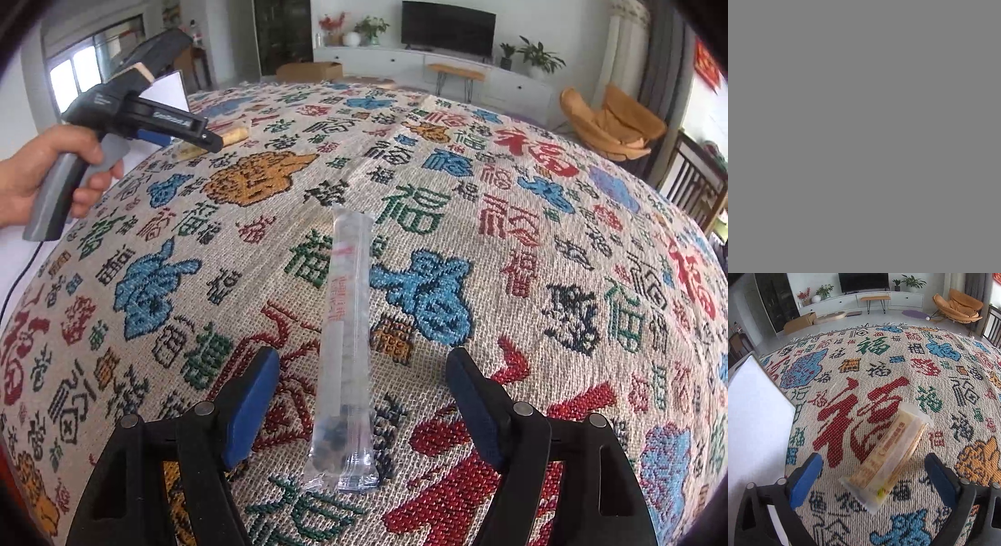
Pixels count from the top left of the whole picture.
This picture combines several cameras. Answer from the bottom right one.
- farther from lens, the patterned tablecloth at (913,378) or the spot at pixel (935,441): the patterned tablecloth at (913,378)
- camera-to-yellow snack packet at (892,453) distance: 101 mm
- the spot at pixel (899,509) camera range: 86 mm
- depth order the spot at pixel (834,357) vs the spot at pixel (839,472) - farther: the spot at pixel (834,357)
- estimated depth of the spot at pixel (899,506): 88 mm
